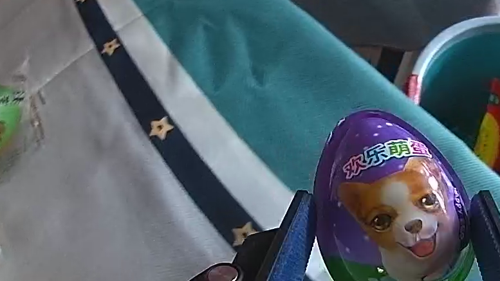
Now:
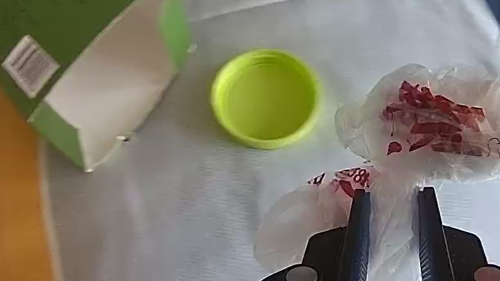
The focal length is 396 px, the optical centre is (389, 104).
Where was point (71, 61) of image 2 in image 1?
out of view
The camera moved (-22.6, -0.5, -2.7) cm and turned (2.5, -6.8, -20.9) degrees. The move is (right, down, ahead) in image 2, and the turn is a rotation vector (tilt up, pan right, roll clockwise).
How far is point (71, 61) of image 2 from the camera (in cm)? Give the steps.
In image 1: out of view, so can't triangulate
Estimated depth ≈ 12.2 cm
